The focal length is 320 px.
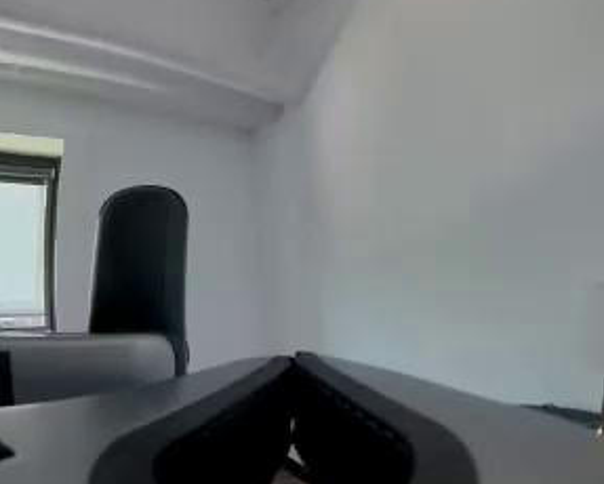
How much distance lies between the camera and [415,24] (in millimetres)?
987

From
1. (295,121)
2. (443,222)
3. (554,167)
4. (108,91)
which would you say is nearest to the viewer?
(554,167)

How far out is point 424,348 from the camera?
1.070 metres

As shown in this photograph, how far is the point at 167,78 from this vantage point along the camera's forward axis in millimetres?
1225

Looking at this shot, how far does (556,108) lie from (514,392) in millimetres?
839

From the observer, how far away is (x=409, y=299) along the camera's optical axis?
3.640ft

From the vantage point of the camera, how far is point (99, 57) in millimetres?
992

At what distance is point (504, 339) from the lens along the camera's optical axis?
2.817 feet

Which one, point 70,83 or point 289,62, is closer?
point 70,83

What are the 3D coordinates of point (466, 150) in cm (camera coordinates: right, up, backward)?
(52.4, 28.2, -91.4)

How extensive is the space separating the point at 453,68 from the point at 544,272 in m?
0.706

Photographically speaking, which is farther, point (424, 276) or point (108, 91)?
point (108, 91)

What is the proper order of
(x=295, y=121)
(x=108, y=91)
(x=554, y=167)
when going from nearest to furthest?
(x=554, y=167), (x=108, y=91), (x=295, y=121)

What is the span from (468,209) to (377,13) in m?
0.900

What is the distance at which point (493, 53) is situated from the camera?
79.8 cm

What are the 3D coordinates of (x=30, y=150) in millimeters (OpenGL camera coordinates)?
(-1325, 408, -1223)

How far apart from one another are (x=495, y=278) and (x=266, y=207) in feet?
4.001

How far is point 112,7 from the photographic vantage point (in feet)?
4.150

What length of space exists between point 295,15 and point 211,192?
112.5 centimetres

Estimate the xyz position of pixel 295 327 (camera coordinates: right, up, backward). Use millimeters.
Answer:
(-32, -435, -1610)

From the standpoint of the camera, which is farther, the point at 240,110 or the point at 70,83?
the point at 240,110

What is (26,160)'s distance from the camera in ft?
4.121

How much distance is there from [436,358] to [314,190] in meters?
0.871
